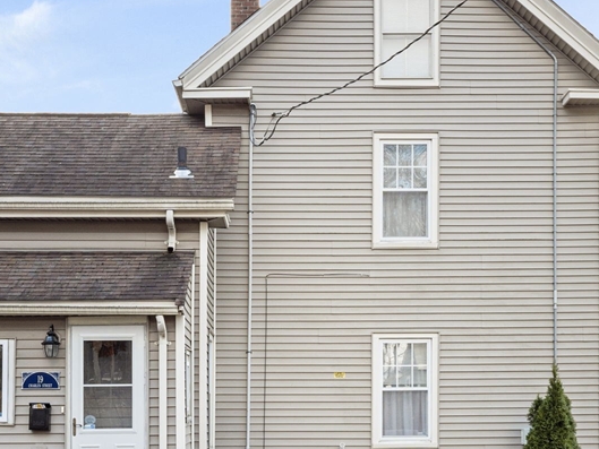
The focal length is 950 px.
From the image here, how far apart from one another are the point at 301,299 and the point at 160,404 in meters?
3.14

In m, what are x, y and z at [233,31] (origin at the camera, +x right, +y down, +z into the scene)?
(-0.91, -2.69, 13.27)

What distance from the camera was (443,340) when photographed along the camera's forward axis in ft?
43.4

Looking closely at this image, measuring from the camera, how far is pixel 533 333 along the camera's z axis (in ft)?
43.6

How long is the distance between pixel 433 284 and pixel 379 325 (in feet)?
3.07

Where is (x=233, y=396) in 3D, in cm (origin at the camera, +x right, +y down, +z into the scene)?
(-90, 237, 1302)

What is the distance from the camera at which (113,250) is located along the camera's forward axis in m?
11.9

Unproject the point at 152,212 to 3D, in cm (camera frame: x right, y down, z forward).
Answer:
(-181, -15, 1167)

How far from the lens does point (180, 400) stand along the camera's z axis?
35.1 ft

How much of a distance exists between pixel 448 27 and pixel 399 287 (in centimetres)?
376

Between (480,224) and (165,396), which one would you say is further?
(480,224)

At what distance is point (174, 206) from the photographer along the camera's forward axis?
37.9 feet

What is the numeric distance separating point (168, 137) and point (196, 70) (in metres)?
1.01

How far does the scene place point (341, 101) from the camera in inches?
530

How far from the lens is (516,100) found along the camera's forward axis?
13.6 meters

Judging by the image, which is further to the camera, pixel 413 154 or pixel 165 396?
pixel 413 154

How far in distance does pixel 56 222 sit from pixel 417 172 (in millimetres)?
5043

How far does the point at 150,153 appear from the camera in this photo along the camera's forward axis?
12.9 m

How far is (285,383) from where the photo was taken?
42.9 feet

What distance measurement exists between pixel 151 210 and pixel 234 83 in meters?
2.70
